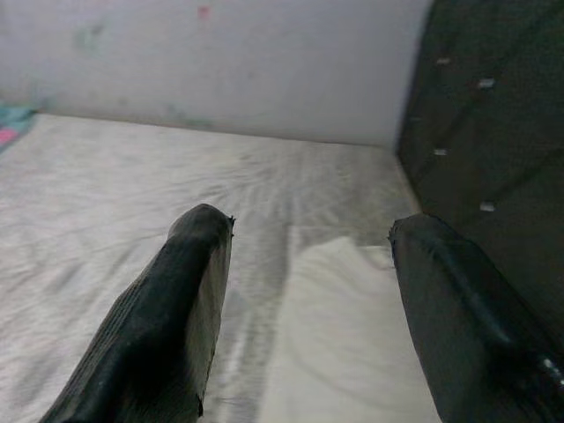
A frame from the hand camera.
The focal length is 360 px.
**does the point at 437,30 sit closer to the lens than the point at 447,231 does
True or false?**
False.

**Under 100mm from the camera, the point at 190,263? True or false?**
True.

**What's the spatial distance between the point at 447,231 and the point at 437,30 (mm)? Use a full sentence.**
From the point at 447,231 to the point at 437,30 it is 1003mm.

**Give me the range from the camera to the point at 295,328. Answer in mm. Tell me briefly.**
The camera depth at the point at 295,328 is 453mm.

